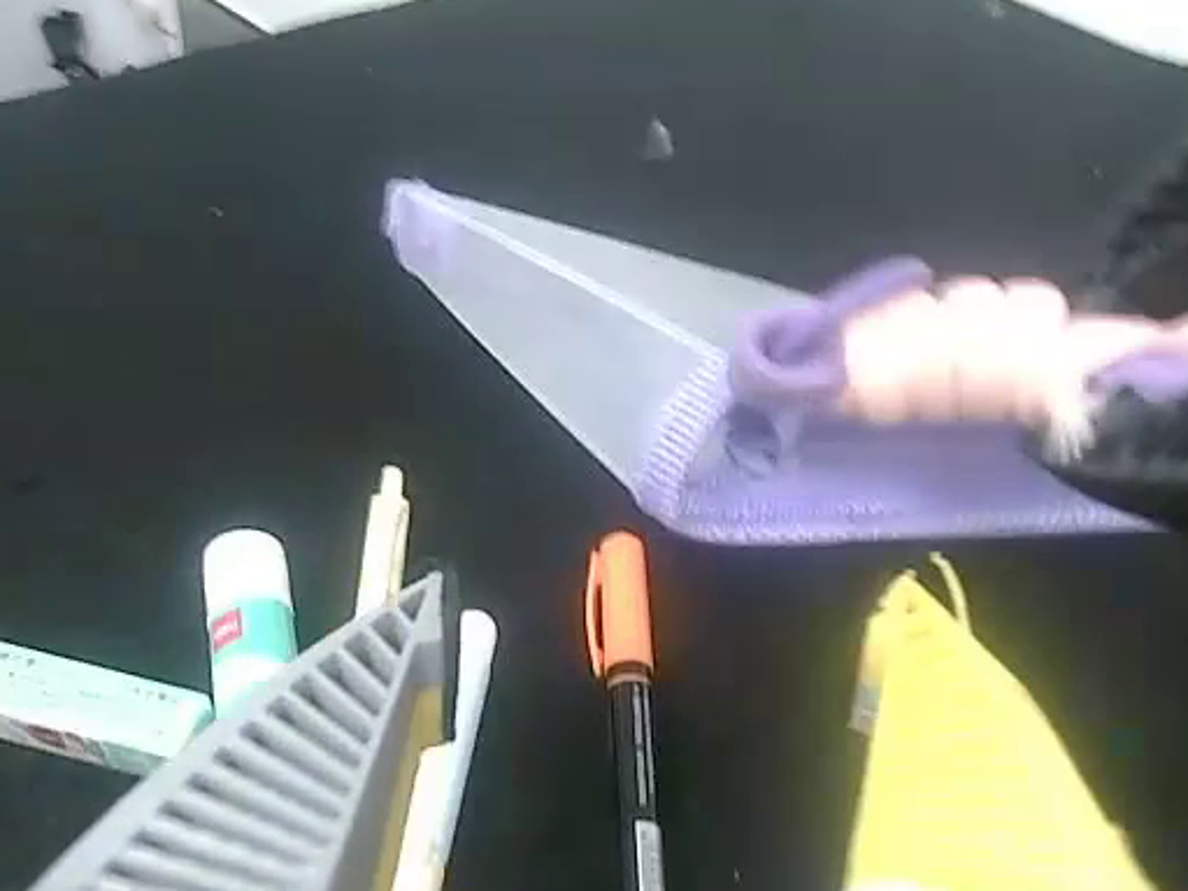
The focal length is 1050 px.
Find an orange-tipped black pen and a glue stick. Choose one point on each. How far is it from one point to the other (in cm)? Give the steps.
Orange-tipped black pen: at (619, 633), depth ≈ 27.6 cm
Glue stick: at (247, 585), depth ≈ 26.7 cm
Difference in the image plane ≈ 9.5 cm
Depth difference = 27.6 − 26.7 = 0.9 cm
Total distance = √(difference in the image plane² + depth difference²) = √(9.5² + 0.9²) = 9.5 cm
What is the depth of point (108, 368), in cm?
35.8
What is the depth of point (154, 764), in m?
0.236
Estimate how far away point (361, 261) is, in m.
0.415
